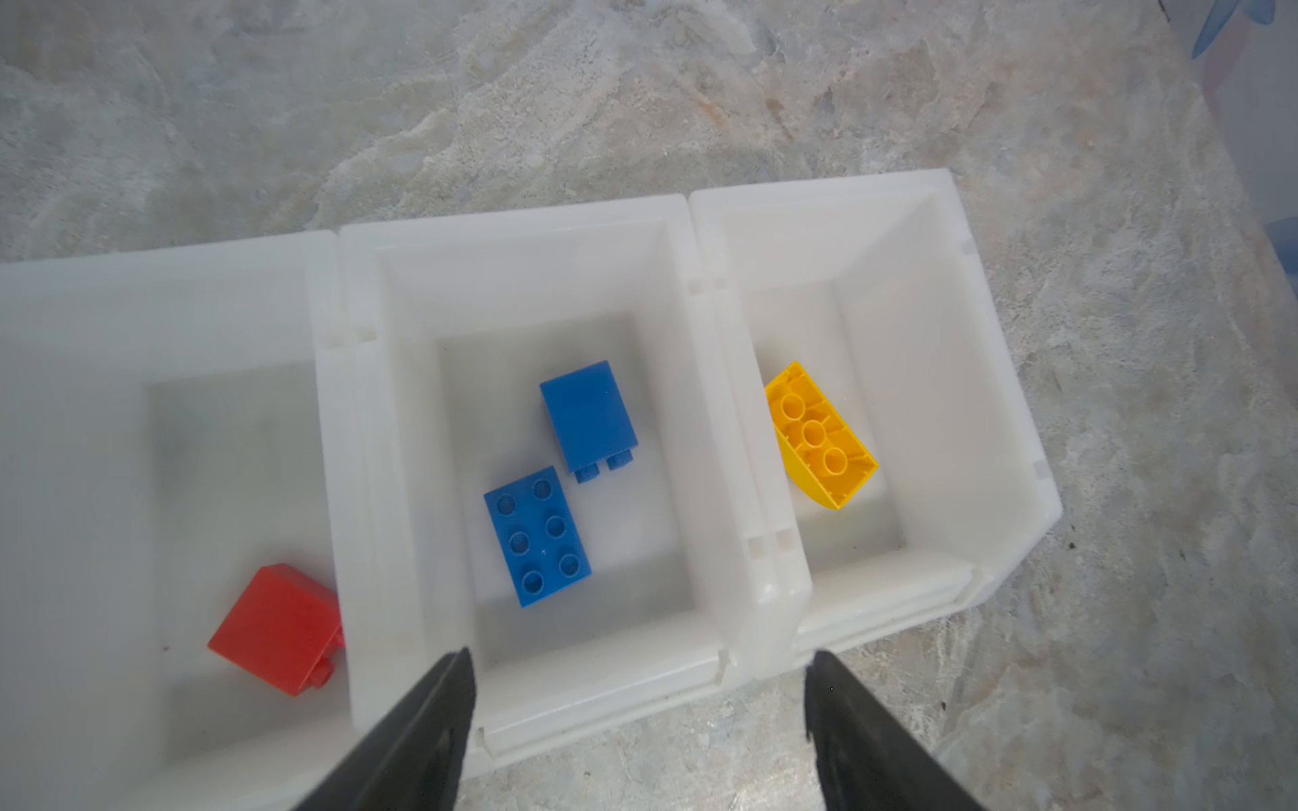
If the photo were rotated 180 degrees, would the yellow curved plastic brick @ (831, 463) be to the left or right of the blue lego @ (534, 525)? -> left
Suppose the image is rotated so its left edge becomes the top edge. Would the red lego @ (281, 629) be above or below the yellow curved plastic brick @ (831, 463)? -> above
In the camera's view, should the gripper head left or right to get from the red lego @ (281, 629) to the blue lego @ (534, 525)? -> right
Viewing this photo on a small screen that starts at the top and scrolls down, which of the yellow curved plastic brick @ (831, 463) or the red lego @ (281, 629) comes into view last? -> the red lego
